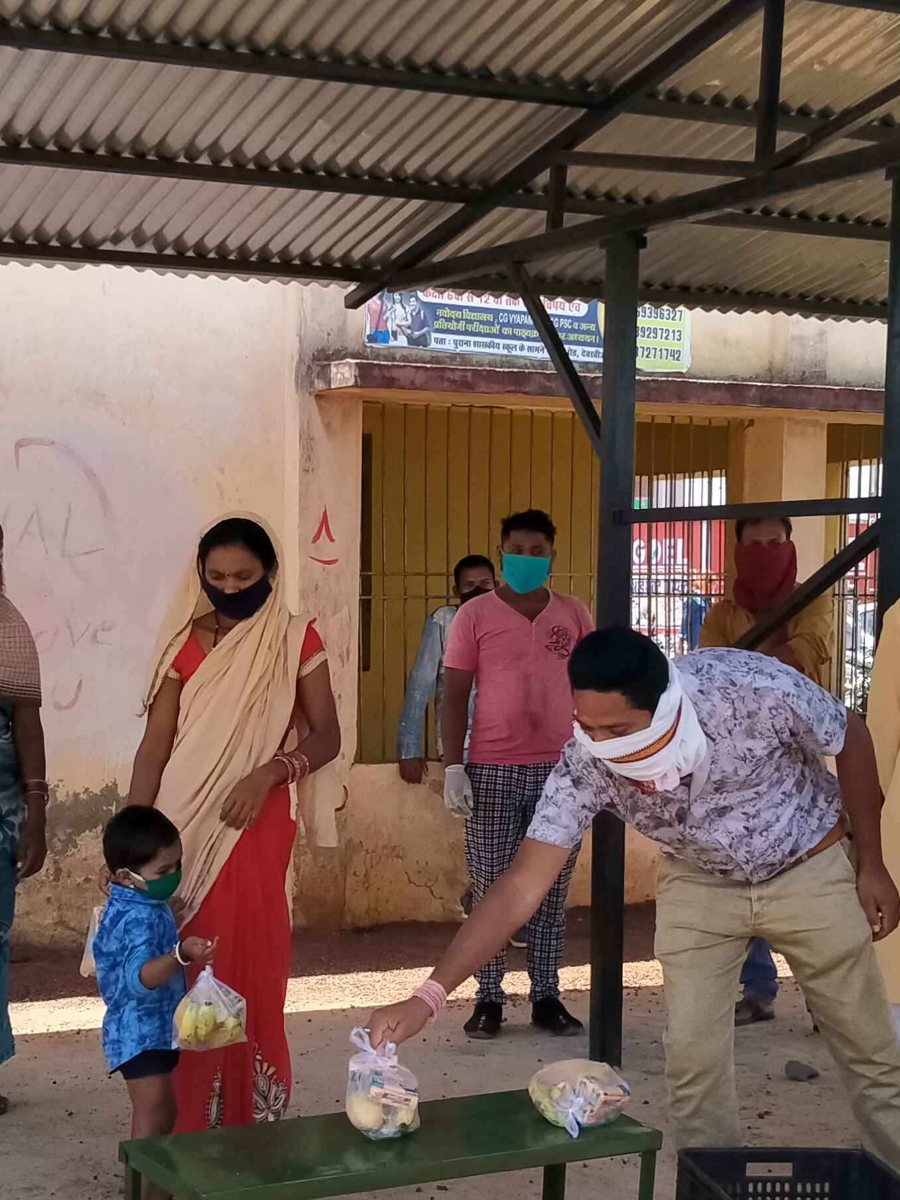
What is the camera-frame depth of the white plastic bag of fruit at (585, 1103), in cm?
367.4
